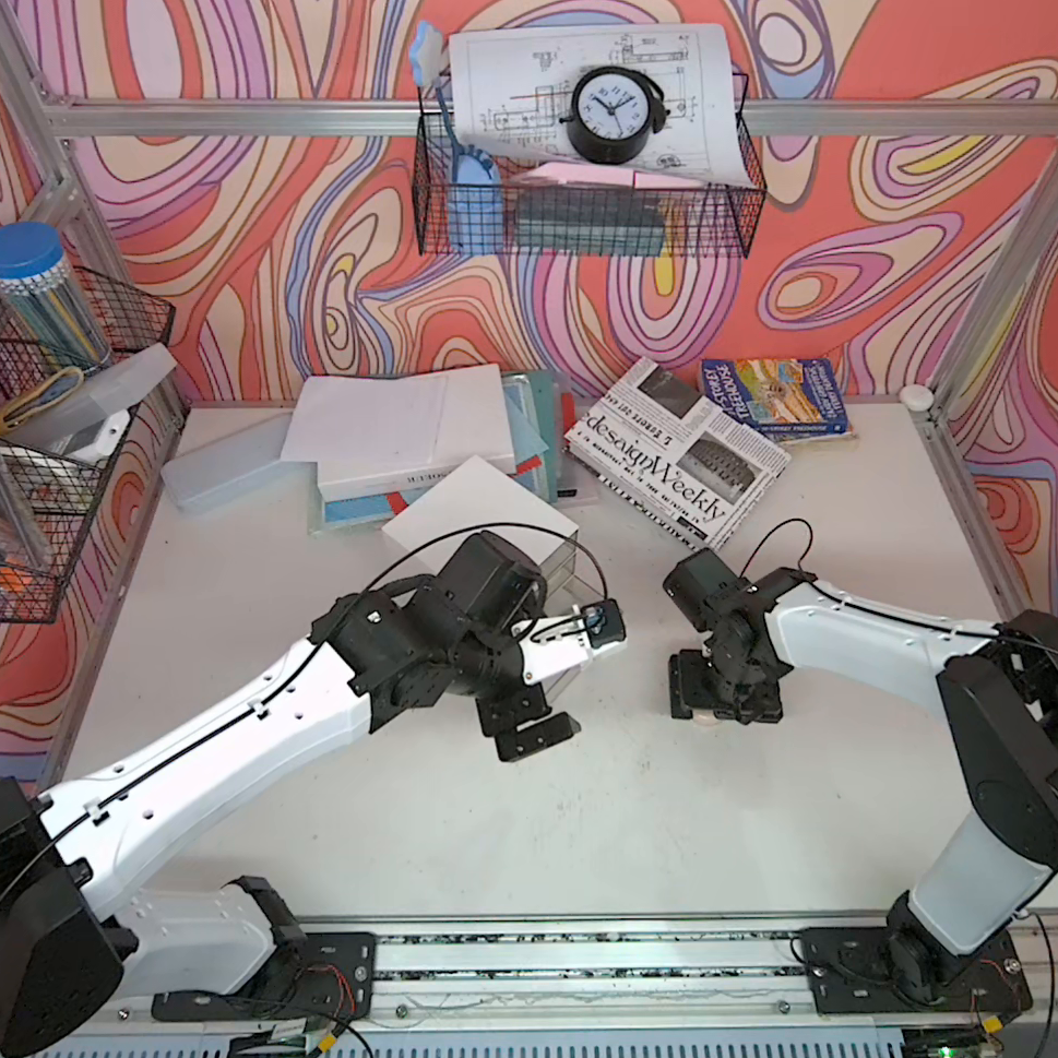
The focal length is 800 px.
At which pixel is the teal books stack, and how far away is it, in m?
(544, 442), 1.116 m
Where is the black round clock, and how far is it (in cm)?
(615, 111), 81.2 cm
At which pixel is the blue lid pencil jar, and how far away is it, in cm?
(25, 259), 70.4 cm
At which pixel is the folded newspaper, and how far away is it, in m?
(658, 441), 1.086 m
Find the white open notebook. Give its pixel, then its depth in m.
(359, 432), 1.113 m
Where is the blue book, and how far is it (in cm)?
(796, 397), 116.5 cm
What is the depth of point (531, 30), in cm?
85.9
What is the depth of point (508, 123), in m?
0.85
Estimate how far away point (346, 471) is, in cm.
107.1
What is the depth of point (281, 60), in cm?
89.0
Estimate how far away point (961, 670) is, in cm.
49.4
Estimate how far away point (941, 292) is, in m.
1.14
